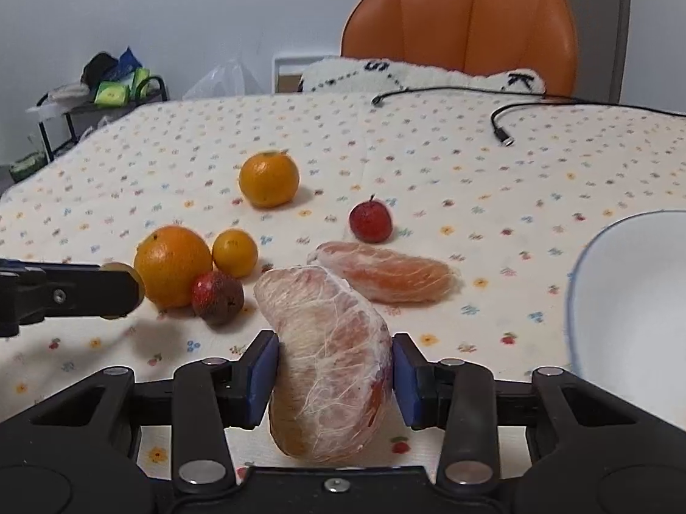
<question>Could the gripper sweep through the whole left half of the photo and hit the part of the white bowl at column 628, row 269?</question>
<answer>no</answer>
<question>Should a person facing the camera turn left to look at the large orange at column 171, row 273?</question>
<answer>no</answer>
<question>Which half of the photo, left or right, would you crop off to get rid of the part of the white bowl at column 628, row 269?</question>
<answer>right</answer>
